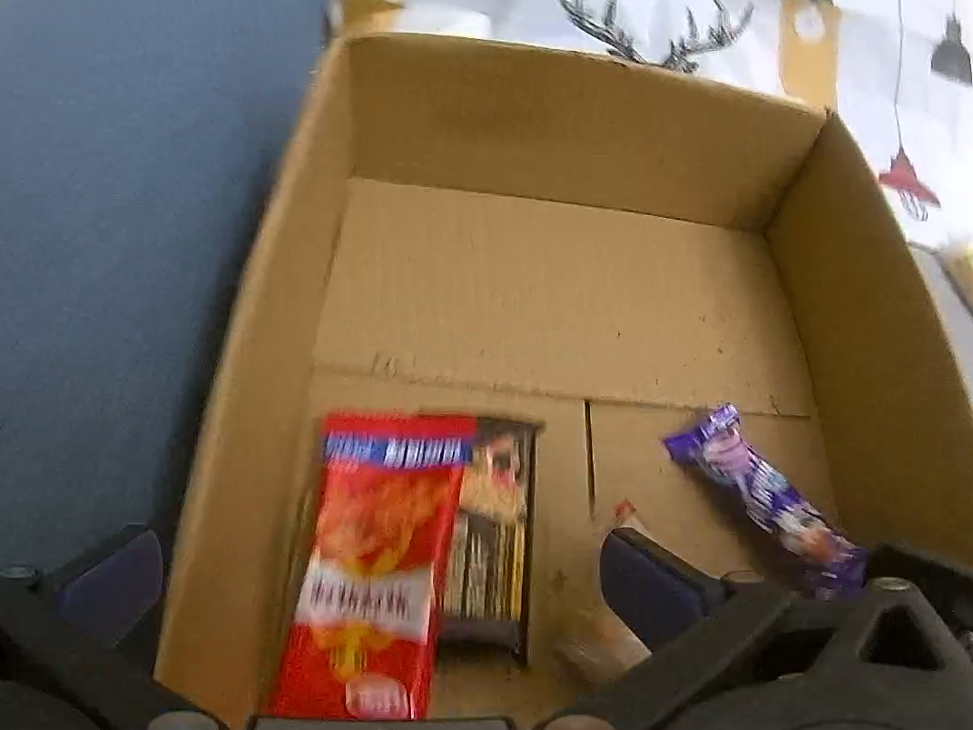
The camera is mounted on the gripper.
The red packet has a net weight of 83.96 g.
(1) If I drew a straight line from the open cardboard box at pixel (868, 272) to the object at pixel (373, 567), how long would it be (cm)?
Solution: 27.2
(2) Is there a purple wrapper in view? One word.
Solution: Yes
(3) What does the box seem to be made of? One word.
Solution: Cardboard
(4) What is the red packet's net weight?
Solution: 83.96 g
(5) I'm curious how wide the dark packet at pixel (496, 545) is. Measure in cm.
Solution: 3.1
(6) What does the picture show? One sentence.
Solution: A gripper is held over an open cardboard box containing a few colourful packaged items, including a red packet, a dark packet and a purple wrapper.
